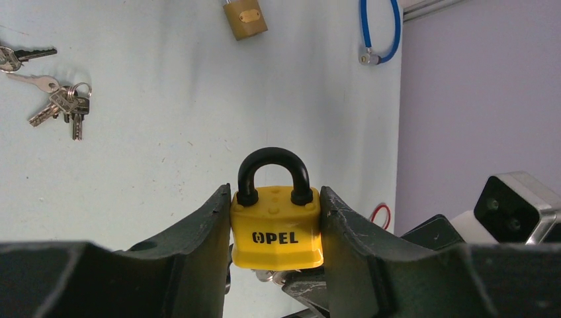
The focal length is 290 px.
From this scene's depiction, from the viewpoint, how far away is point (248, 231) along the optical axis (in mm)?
135

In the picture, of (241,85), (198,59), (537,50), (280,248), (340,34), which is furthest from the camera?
(537,50)

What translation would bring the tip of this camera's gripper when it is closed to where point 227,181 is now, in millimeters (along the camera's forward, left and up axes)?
(224, 70, -10)

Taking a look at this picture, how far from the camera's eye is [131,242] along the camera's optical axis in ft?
0.959

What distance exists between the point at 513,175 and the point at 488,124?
1.793 feet

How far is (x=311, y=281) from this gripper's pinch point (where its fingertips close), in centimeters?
6.1

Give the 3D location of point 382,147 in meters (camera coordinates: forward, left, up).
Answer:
(0.659, -0.230, 0.028)

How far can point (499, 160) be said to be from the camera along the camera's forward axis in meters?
0.610

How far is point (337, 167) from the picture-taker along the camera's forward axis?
54.1cm

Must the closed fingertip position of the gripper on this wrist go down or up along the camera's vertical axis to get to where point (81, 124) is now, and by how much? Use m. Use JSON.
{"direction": "up", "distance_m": 0.051}

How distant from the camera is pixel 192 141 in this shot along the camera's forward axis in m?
0.339

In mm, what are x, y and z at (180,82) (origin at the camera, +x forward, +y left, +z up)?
(330, 118, 89)

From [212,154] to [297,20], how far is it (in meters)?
0.271

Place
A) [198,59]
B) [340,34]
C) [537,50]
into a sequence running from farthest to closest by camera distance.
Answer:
[537,50], [340,34], [198,59]

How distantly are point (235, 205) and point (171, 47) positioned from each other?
0.855 feet

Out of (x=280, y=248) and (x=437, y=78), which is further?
(x=437, y=78)

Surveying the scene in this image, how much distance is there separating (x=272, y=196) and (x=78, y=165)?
0.724 ft

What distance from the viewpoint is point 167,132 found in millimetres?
319

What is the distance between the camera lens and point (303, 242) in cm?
13.7

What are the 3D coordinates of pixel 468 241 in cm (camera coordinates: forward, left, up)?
(19.8, -13.0, -5.8)

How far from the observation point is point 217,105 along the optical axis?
363mm

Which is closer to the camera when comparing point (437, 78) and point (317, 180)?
point (317, 180)

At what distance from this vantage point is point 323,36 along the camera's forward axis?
515 mm

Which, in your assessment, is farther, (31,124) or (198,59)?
(198,59)

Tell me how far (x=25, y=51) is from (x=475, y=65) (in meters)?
0.805

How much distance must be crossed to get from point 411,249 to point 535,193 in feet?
0.535

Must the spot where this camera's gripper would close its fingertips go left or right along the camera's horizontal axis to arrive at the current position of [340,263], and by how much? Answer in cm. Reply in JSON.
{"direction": "right", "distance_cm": 2.1}
